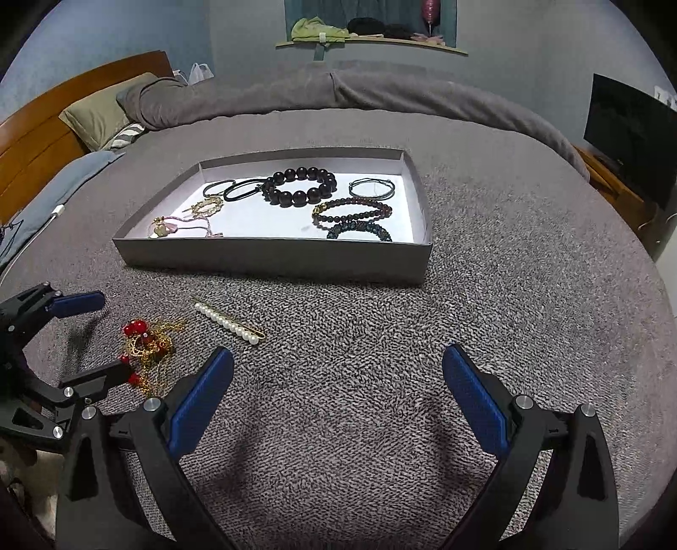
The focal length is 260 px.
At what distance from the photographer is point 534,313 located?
152mm

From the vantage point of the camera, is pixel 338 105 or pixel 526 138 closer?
pixel 526 138

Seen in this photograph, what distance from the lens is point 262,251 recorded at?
0.174 m

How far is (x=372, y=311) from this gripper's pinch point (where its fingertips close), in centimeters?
4.6

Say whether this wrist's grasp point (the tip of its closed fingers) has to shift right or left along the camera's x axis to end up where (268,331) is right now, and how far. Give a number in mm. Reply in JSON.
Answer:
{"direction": "left", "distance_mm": 43}

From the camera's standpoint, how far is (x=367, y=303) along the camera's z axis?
17.1 cm

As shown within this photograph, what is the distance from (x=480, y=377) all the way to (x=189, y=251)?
0.206 m

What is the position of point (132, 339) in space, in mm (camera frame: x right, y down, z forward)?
(-148, 45, 144)

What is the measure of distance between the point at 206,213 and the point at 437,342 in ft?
0.888

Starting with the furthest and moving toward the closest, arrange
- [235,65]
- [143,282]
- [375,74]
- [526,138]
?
[235,65] → [375,74] → [526,138] → [143,282]

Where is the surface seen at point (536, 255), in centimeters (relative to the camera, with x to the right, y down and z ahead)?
(18.5, -2.0, 18.7)

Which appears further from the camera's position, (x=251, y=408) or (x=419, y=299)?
(x=419, y=299)

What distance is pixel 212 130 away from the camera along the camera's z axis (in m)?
0.621

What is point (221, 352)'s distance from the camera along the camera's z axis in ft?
0.334

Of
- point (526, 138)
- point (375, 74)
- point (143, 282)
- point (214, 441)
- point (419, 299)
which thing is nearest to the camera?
point (214, 441)

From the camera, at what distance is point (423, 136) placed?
1.432 ft

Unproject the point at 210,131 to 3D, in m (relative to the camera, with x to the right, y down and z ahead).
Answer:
(-0.368, -0.430, 0.616)

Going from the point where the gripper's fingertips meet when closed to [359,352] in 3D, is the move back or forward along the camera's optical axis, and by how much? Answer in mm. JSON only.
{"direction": "forward", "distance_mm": 23}

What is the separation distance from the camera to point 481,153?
14.88 inches

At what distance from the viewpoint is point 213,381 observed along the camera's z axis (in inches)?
3.51

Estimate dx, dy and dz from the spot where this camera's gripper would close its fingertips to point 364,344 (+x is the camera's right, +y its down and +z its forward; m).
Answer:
(0.017, 0.004, 0.025)

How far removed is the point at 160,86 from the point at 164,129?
15.22 inches

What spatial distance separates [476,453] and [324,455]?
89 millimetres

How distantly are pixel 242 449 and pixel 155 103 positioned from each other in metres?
1.379

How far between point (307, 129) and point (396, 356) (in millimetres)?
509

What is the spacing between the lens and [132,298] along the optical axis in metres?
0.182

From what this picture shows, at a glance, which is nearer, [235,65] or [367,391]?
[367,391]
